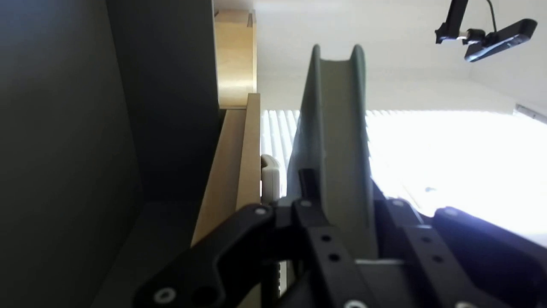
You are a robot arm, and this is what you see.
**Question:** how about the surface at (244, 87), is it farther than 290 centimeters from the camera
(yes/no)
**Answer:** no

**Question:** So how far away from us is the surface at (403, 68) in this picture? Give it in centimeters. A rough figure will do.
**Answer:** It's roughly 202 centimeters from the lens.

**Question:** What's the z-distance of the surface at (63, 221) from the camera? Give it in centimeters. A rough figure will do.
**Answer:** Roughly 39 centimeters from the viewpoint.

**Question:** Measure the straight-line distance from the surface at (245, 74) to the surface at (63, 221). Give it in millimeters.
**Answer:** About 1214 millimeters, straight-line.

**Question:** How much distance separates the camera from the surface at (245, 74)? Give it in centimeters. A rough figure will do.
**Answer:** It's 150 centimeters away.

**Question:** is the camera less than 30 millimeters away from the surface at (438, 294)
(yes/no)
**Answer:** no

